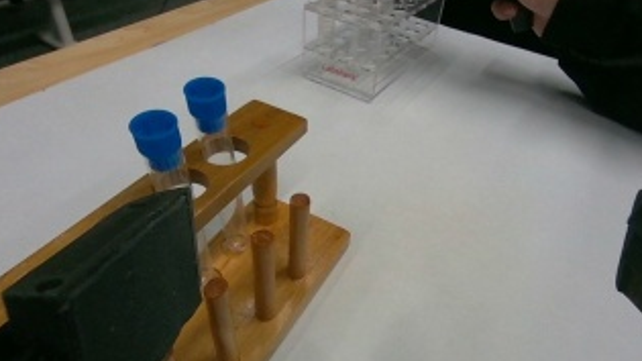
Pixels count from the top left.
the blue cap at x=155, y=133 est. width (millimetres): 15
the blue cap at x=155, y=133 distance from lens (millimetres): 157
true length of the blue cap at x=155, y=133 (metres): 0.022
